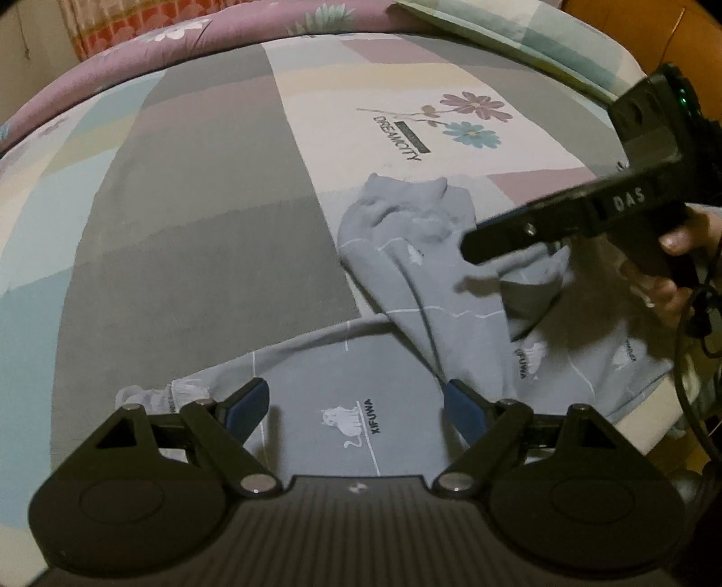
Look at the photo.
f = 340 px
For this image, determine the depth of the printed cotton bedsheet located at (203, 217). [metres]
0.252 metres
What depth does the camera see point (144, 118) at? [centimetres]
38.7 centimetres
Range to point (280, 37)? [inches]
24.4 inches
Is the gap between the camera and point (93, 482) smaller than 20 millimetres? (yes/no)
no
